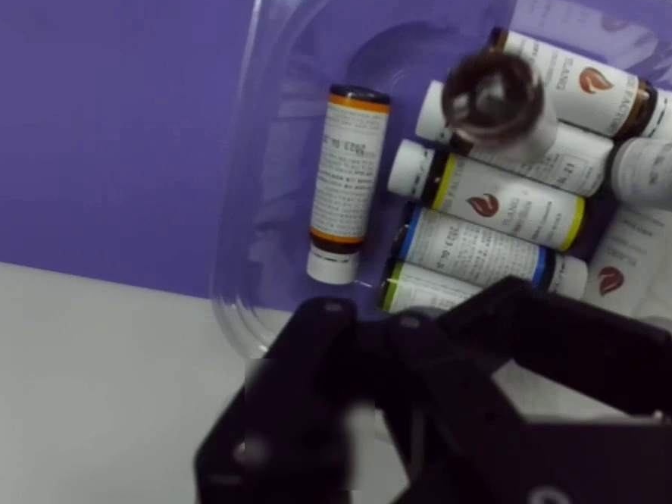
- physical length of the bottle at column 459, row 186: 7.4 centimetres
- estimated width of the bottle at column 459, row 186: 2.2 centimetres
